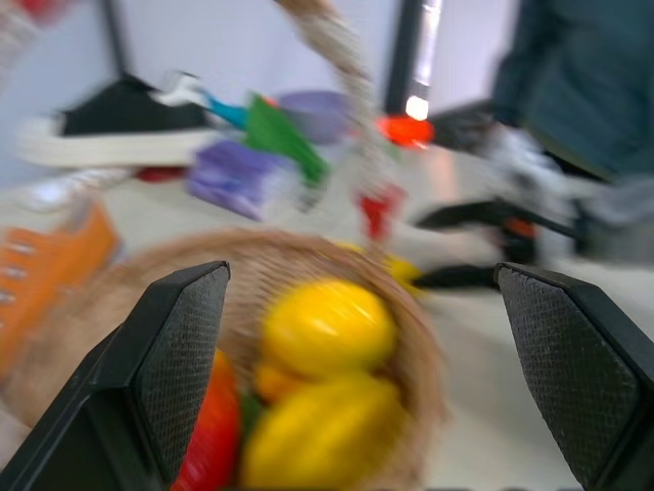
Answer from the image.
Give me the range from the camera to the surface at (192, 386). Measure in inches.
Depth: 3.0 in.
What's the distance to the surface at (94, 219) from the camera position? Measure in inches.
13.7 in, roughly.
I want to know how far the surface at (279, 365) is from the camera. Measure in inches.
It's roughly 8.8 in from the lens.
